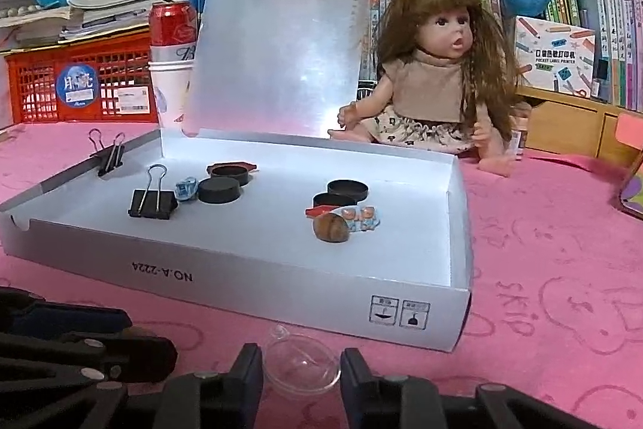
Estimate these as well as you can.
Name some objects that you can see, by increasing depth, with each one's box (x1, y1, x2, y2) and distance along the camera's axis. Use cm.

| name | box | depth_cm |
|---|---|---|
| brown nut | [313, 213, 350, 243] | 28.7 |
| black binder clip | [129, 164, 178, 220] | 32.0 |
| black round cap | [313, 192, 357, 207] | 34.2 |
| black round cap | [197, 176, 241, 204] | 34.2 |
| black round cap | [327, 179, 369, 204] | 35.9 |
| black binder clip | [89, 128, 125, 177] | 36.6 |
| black round cap | [210, 164, 250, 186] | 39.0 |
| red soda can | [149, 1, 198, 47] | 51.8 |
| red plastic basket | [6, 32, 157, 123] | 64.4 |

